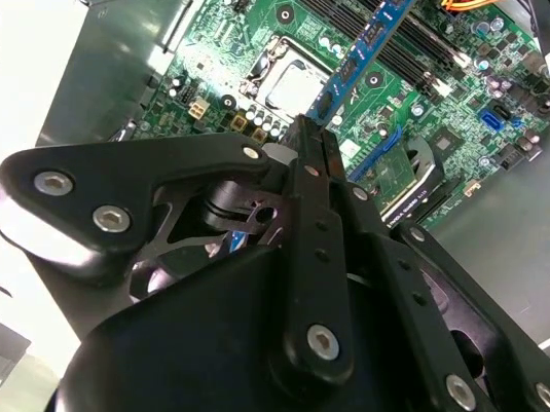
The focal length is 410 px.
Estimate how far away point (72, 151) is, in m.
0.083
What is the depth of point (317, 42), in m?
0.276
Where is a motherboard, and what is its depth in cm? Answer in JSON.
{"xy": [440, 115], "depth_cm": 29.1}
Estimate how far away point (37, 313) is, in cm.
7.4
